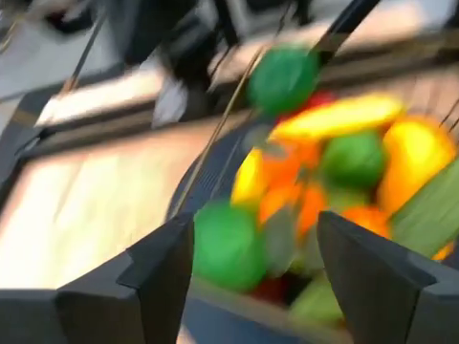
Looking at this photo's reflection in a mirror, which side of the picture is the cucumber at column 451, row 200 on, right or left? left
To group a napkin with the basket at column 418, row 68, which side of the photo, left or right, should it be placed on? right
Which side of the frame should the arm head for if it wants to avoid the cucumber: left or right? left
